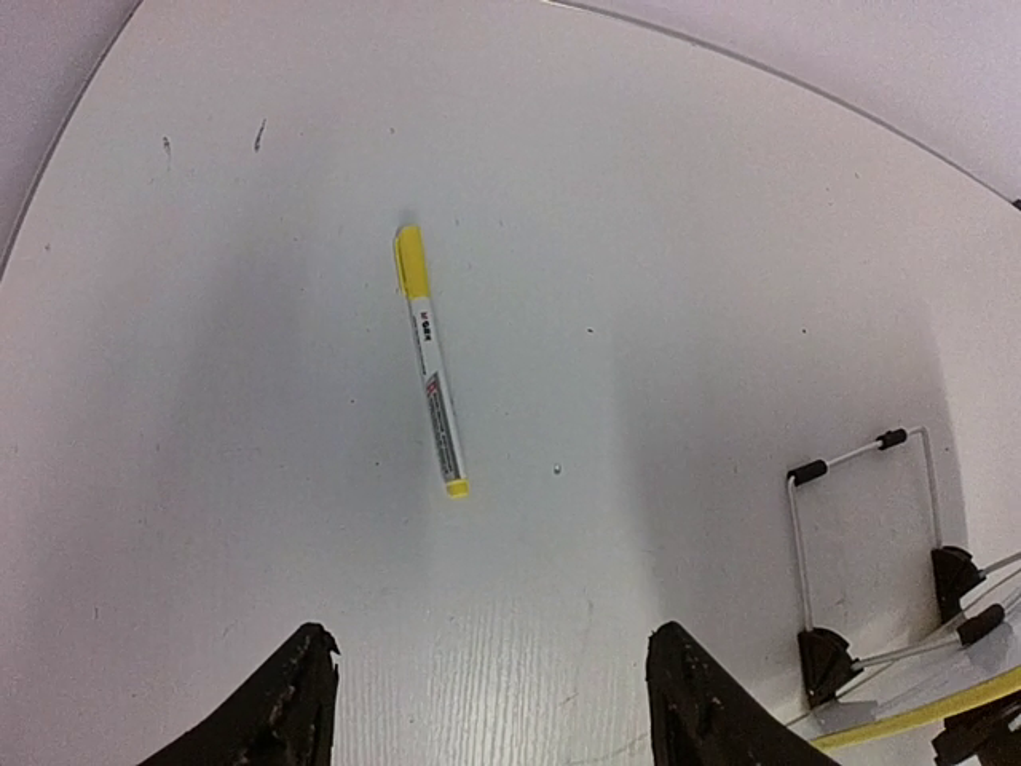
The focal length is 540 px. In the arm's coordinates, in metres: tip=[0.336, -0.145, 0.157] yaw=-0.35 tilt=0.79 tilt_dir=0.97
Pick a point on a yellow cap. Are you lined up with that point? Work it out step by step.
Yellow cap: pixel (409, 251)
Where the gripper would land if lowered vertically: (417, 584)
Gap right in the image ≈ -0.012 m
Gap up in the image ≈ 0.169 m
Image right, in the arm's axes = (cos(yaw), sin(yaw)) = (cos(-0.35), sin(-0.35)) = (0.939, -0.343)
Image up, in the arm's axes = (-sin(yaw), cos(yaw)) = (0.343, 0.939)
Move = gap right * image right + gap up * image up = -0.012 * (0.939, -0.343) + 0.169 * (0.343, 0.939) = (0.047, 0.163) m
New position = tip + move = (0.336, -0.145) + (0.047, 0.163) = (0.383, 0.018) m
Length of the move = sqrt(0.047^2 + 0.163^2) = 0.170 m
Lined up (within 0.02 m)? 0.170 >= 0.02, so no
